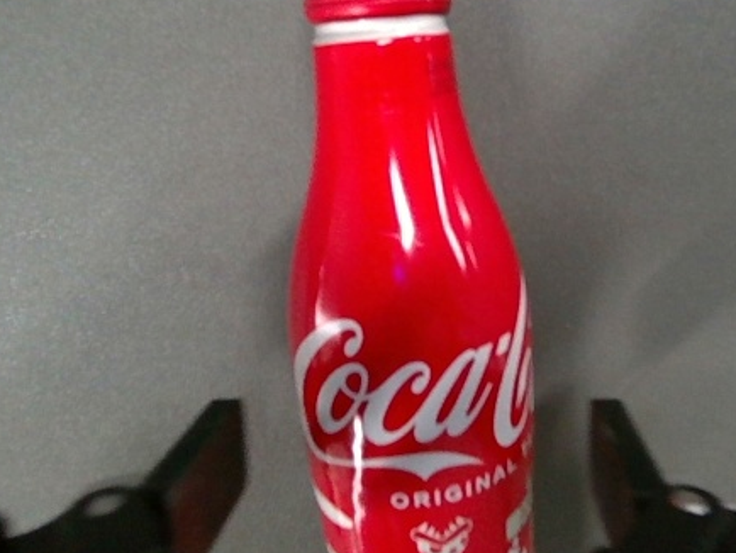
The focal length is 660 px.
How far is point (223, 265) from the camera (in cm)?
15.8
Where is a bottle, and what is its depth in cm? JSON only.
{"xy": [409, 296], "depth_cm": 11.7}
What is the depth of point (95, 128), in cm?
14.8
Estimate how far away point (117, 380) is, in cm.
16.1
